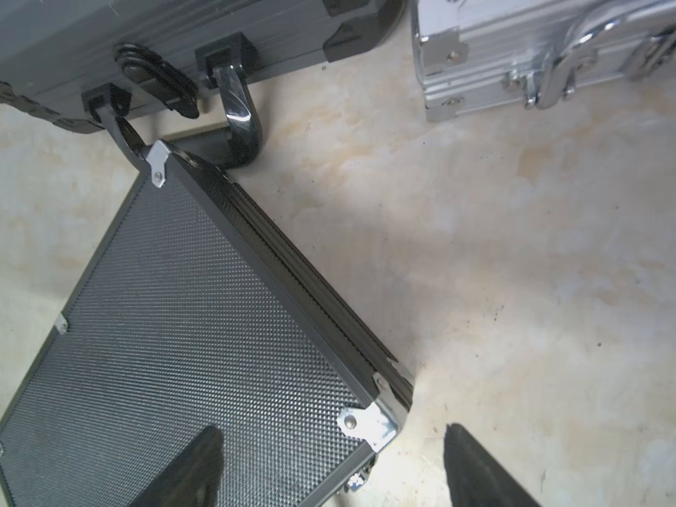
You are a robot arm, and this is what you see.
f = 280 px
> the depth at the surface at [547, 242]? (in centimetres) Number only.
15
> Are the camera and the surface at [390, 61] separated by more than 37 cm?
No
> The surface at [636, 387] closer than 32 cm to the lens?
Yes
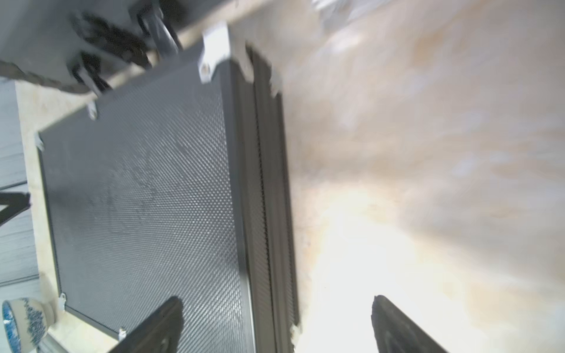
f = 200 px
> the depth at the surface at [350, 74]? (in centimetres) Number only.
13
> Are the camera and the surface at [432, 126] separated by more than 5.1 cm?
Yes
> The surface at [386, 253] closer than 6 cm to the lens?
No
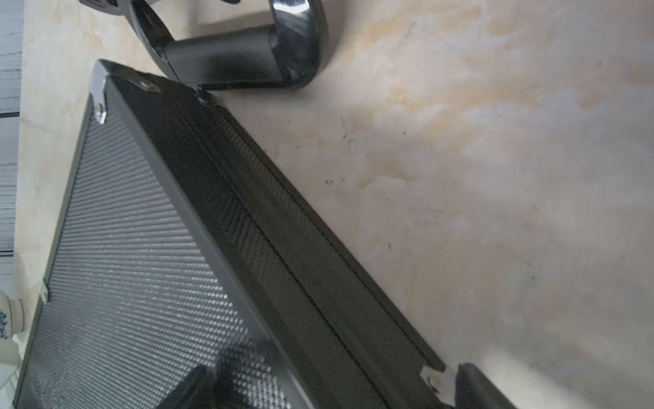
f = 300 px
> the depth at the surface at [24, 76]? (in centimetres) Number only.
47
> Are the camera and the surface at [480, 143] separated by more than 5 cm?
Yes
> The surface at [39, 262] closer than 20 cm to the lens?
No
